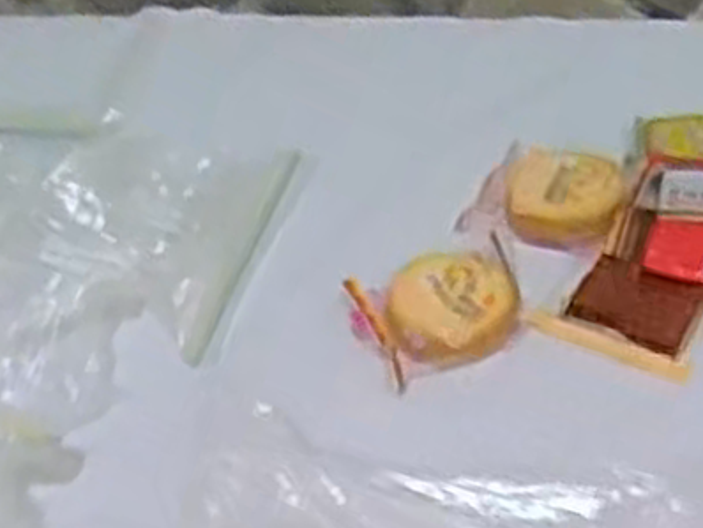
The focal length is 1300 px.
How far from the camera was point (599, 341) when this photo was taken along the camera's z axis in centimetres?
50.3

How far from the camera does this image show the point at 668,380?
0.49 m

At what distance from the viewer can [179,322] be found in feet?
1.71

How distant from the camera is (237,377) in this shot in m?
0.51

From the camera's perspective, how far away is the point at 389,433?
19.05 inches

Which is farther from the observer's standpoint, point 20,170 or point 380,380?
point 20,170

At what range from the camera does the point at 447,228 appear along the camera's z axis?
0.55 meters

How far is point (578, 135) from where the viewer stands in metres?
0.59

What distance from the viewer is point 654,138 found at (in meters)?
0.58

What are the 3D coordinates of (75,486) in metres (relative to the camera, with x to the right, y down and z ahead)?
(-0.100, 0.081, 0.474)

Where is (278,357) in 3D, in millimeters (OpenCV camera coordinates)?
(-29, 37, 510)

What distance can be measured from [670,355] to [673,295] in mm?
27

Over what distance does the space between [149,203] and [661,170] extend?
21.7 centimetres

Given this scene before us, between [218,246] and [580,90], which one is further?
[580,90]

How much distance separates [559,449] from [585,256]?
91mm

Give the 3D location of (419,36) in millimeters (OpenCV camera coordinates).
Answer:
(35, -117, 671)

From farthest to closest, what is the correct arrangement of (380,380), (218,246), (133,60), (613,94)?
(133,60)
(613,94)
(218,246)
(380,380)

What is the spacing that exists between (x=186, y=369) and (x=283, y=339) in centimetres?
4.0

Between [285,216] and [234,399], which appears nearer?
[234,399]

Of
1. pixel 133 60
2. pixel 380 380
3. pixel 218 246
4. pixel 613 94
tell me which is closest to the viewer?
pixel 380 380

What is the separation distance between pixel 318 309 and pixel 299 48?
0.20 metres

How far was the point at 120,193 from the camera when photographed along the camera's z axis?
556mm

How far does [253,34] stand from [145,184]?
0.17m
